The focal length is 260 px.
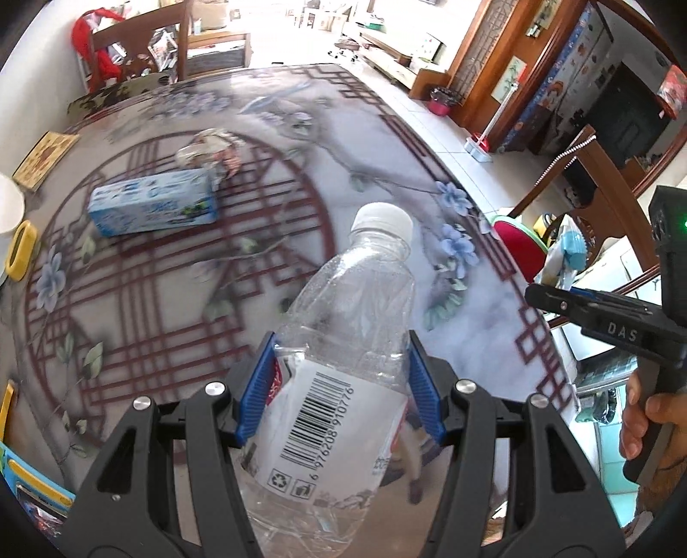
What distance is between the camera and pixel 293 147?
33.4 centimetres

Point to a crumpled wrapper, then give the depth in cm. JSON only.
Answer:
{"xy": [210, 146], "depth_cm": 23.7}

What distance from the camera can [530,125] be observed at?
1.805 meters

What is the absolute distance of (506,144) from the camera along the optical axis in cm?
195.7

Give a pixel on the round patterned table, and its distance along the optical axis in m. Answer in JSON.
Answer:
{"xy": [386, 141], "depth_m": 0.384}

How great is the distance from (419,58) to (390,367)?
298.3 cm

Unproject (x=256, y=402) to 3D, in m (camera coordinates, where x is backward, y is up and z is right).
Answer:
(-0.077, -0.044, -0.028)

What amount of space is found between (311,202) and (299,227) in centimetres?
3.8

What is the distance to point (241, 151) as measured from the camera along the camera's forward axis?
1.030ft

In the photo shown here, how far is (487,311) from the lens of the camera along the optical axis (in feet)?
0.903

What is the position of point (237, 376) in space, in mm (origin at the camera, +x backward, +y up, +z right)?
(-81, -37, -36)

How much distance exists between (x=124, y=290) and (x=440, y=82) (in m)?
2.910

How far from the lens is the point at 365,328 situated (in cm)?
9.9

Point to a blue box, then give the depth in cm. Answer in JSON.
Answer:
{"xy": [154, 206], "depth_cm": 20.6}

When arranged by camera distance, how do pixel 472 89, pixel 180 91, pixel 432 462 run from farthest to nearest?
pixel 472 89 → pixel 180 91 → pixel 432 462

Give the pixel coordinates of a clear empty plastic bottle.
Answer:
[343, 343]

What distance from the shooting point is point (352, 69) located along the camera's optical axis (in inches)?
91.37

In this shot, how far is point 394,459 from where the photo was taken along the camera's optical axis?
18.6cm

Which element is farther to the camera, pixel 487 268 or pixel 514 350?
pixel 487 268

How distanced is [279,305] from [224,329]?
0.055 metres

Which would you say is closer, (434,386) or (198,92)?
(434,386)
